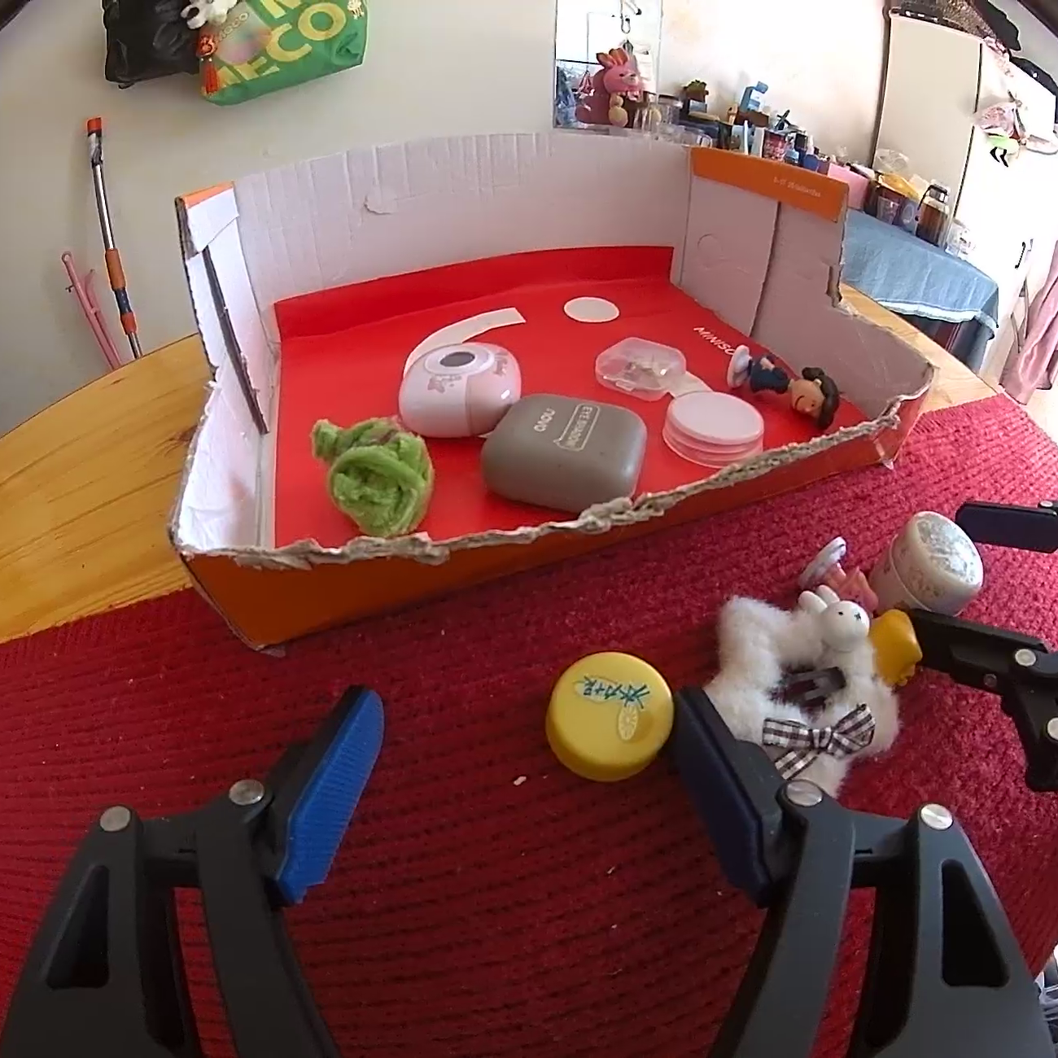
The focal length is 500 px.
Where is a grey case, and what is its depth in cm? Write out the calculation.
Location: (561, 453)
Opposite edges: (488, 437), (640, 468)
Size in pixels = √((640 − 488)² + (468 − 437)²) = 155 px
Real size ≈ 4.8 cm
Distance = focal length × real size / size in pixels = 500 × 4.8 / 155 = 15.5 cm
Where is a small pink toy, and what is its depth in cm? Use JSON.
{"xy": [824, 570], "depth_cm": 13.3}
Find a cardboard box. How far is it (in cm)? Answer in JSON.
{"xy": [751, 233], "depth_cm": 22.1}
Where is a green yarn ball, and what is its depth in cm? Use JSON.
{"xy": [381, 468], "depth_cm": 12.9}
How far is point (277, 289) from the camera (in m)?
0.221
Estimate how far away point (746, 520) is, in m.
0.165
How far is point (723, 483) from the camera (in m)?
0.110
